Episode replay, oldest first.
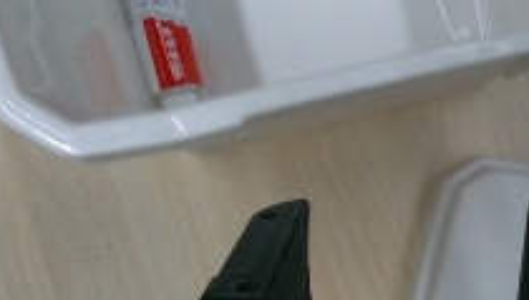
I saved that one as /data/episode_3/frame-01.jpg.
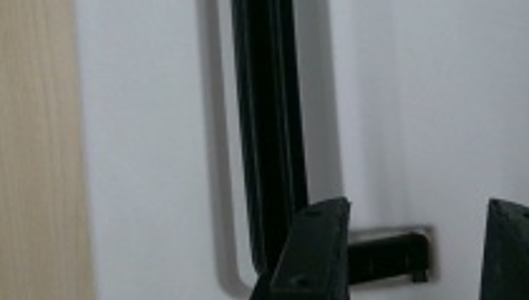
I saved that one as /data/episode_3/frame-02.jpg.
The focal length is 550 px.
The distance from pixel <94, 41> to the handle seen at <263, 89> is 2 inches.
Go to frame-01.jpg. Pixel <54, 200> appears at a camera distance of 10 inches.
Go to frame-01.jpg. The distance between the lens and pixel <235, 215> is 10 inches.
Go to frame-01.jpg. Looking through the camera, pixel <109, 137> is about 5 inches away.
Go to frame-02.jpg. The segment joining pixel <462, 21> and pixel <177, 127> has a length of 3 inches.
